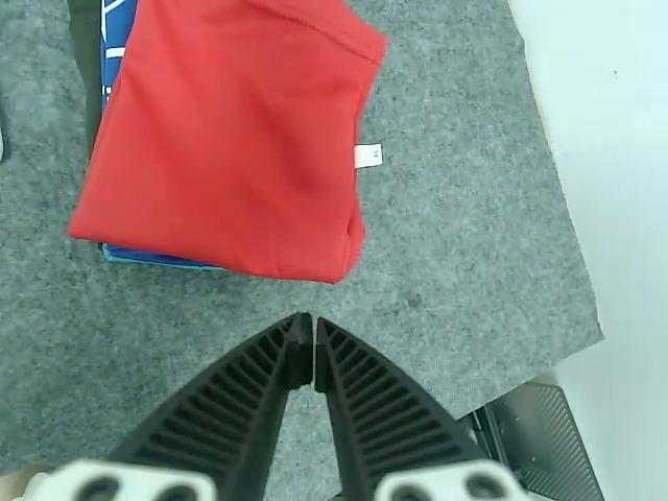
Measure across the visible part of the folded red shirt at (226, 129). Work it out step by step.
True size ≈ 13.5 cm
Edge pixels: (102, 115), (355, 145)
Size in pixels = √((355 - 102)² + (145 - 115)²) = 255 px
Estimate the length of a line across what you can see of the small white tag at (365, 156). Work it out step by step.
True size ≈ 1.6 cm
Edge pixels: (354, 157), (382, 155)
Size in pixels = √((382 - 354)² + (157 - 155)²) = 28 px
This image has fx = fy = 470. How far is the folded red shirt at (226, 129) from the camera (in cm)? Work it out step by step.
Distance from the camera = focal length · true size / size in pixels = 470 · 13.5 / 255 = 24.9 cm
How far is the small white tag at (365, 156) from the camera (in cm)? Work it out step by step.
Distance from the camera = focal length · true size / size in pixels = 470 · 1.6 / 28 = 26.9 cm
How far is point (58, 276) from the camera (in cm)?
27.1
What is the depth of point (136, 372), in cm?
28.4
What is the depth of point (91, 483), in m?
0.07
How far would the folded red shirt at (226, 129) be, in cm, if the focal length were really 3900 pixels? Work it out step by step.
Distance from the camera = focal length · true size / size in pixels = 3900 · 13.5 / 255 = 206.5 cm
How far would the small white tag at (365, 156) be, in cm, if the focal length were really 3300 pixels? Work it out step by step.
Distance from the camera = focal length · true size / size in pixels = 3300 · 1.6 / 28 = 188.6 cm
